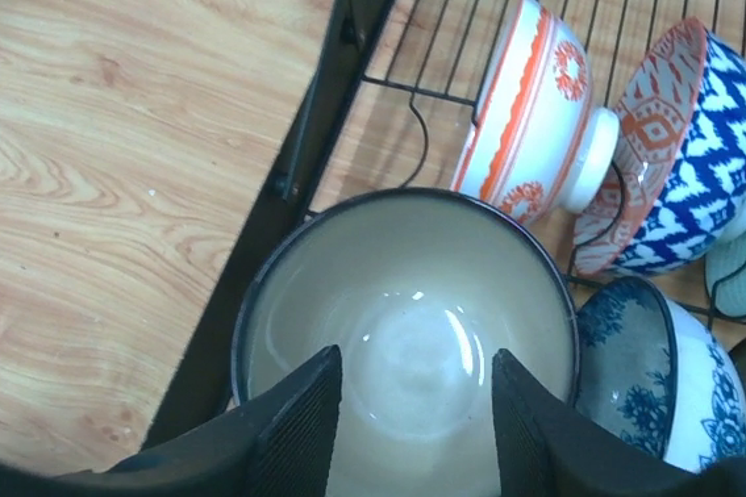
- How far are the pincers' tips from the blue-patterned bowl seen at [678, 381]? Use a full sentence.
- The straight-line distance between the gripper tips and the blue-patterned bowl seen at [678, 381] is 76 mm.
